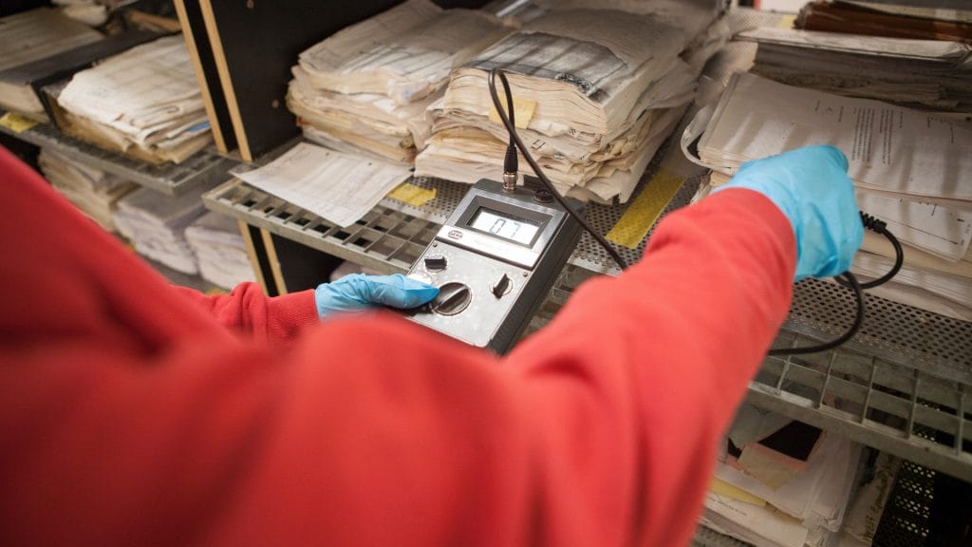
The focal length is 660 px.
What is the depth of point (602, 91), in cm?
70.1
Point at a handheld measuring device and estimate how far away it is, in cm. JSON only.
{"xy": [495, 263], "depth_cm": 61.6}
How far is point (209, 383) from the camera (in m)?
0.294
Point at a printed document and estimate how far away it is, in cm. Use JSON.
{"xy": [327, 181], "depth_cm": 85.2}
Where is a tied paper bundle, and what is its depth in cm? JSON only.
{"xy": [140, 104], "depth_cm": 90.2}
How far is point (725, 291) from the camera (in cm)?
39.9
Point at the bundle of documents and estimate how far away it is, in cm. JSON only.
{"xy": [781, 484], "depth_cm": 76.1}
